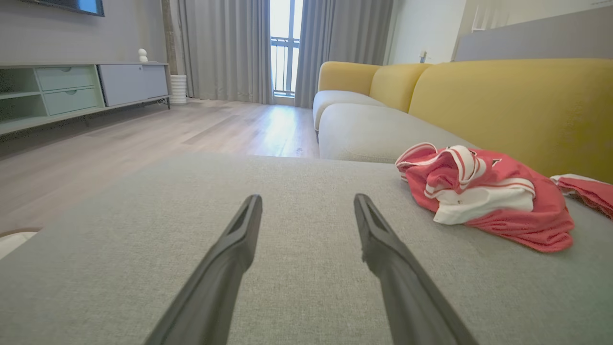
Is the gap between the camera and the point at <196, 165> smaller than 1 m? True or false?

true

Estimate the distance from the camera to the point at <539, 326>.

approximately 0.19 m

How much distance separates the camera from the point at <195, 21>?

approximately 3.23 m

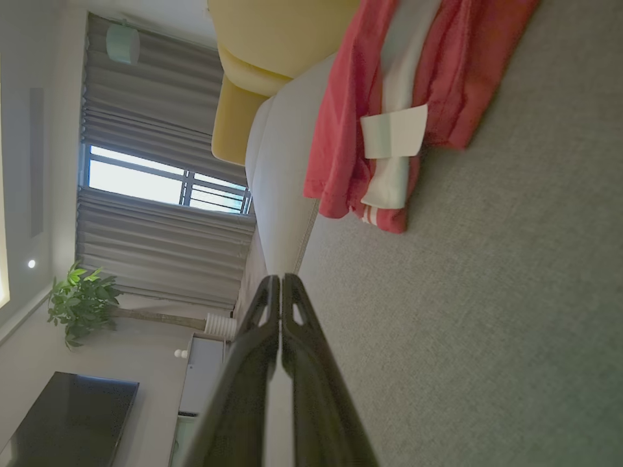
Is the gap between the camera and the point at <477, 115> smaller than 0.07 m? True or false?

false

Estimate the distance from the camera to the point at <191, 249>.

approximately 3.84 m

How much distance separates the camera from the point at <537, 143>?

approximately 0.15 m

